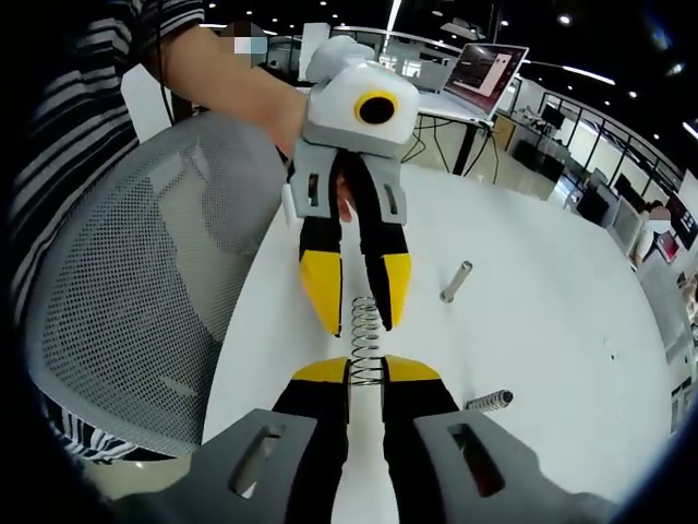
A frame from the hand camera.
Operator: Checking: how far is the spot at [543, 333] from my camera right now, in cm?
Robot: 22.1 cm
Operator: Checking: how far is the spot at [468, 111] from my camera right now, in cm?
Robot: 45.1 cm
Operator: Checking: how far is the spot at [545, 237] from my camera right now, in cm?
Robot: 38.1 cm
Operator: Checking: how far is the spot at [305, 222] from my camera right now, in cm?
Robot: 13.3 cm
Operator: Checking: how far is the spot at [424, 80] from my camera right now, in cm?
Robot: 372.3 cm
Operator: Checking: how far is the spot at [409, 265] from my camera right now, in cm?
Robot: 15.0 cm
